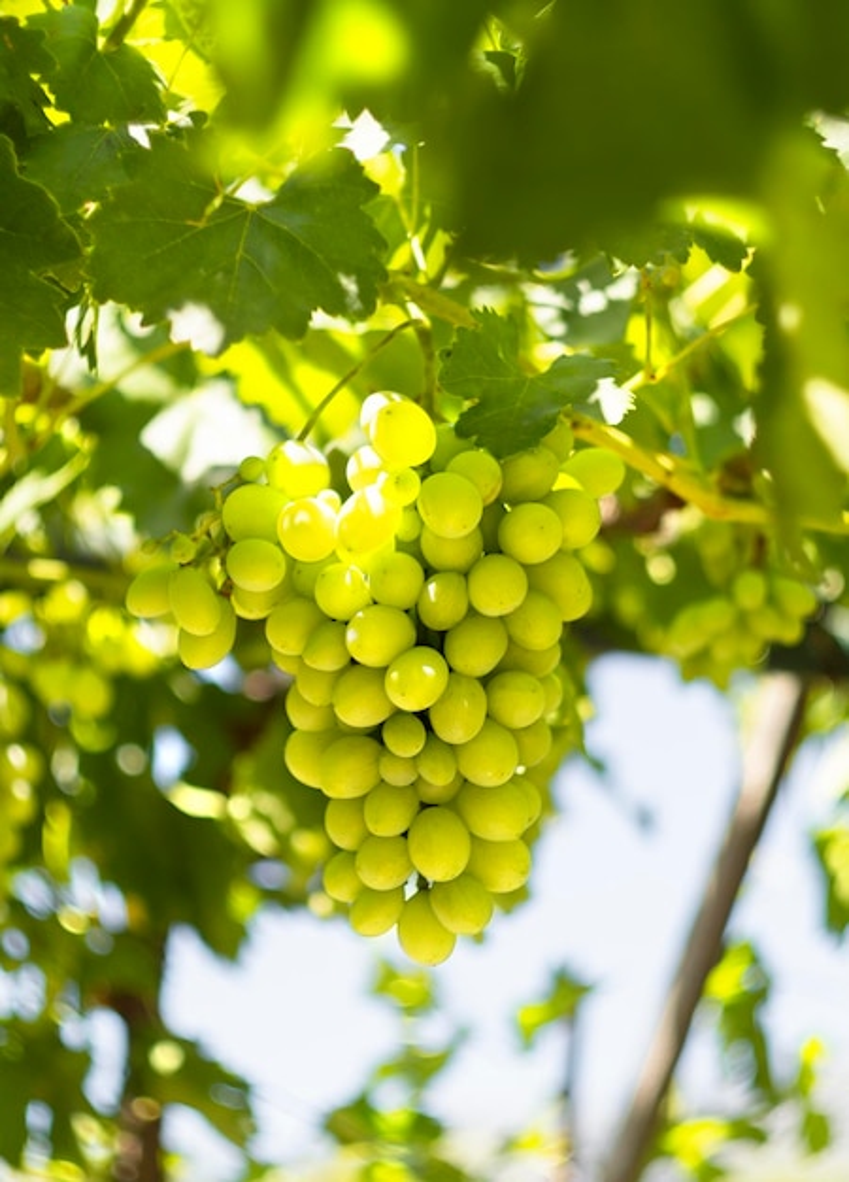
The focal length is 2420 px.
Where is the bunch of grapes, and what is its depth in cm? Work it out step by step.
Pixel: (406, 648)
Opposite edges: (378, 393), (440, 960)
Apparent span = sqrt((440 - 378)^2 + (960 - 393)^2) = 570 px
True span: about 18.3 cm
Depth = focal length * true span / apparent span = 2420 * 18.3 / 570 = 77.7 cm
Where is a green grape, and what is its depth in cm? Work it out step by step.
Pixel: (497, 810)
Opposite edges: (453, 805), (538, 814)
Apparent span = sqrt((538 - 453)^2 + (814 - 805)^2) = 85 px
True span: about 2.7 cm
Depth = focal length * true span / apparent span = 2420 * 2.7 / 85 = 76.9 cm
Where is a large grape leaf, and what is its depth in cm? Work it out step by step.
Pixel: (238, 246)
Opposite edges: (95, 238), (382, 250)
Apparent span = sqrt((382 - 95)^2 + (250 - 238)^2) = 287 px
True span: about 9.9 cm
Depth = focal length * true span / apparent span = 2420 * 9.9 / 287 = 83.5 cm
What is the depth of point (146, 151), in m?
0.836
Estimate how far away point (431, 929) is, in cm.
77.7
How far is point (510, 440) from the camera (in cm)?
77.9
